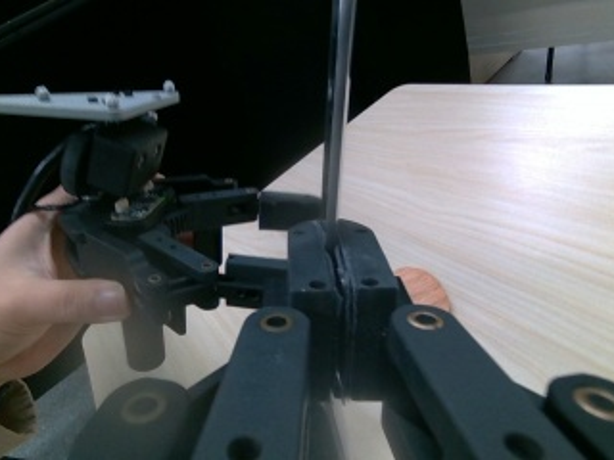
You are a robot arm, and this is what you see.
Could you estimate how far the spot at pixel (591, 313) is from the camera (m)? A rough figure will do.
about 0.27 metres

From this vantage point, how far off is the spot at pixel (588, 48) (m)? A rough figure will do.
about 1.79 metres

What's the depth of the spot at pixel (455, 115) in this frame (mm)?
about 530 millimetres

